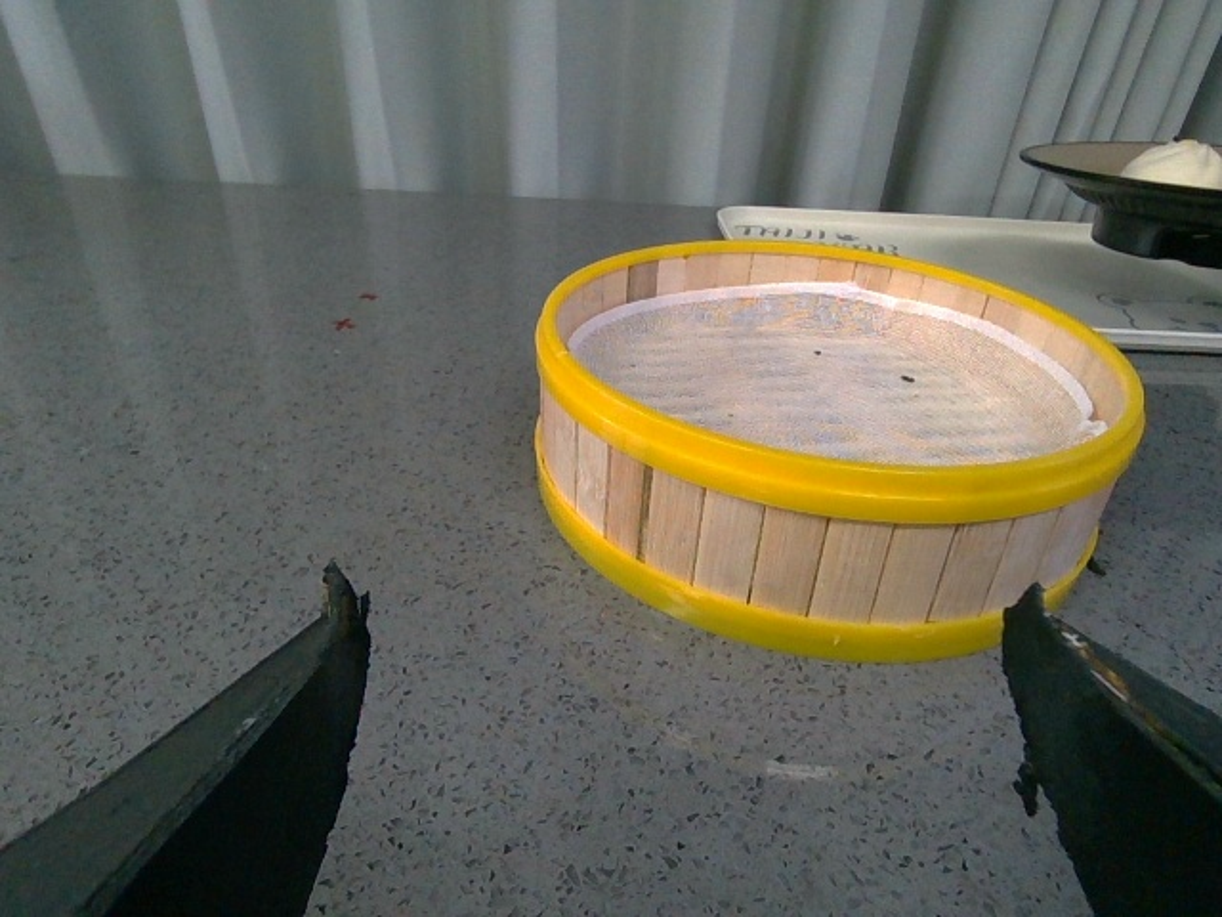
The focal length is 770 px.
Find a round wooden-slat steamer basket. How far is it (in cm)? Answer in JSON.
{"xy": [808, 553], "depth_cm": 21.3}
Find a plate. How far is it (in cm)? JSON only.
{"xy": [1138, 228], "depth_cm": 39.0}
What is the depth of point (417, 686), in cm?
21.5
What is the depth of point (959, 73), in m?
0.675
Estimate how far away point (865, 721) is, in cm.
21.3
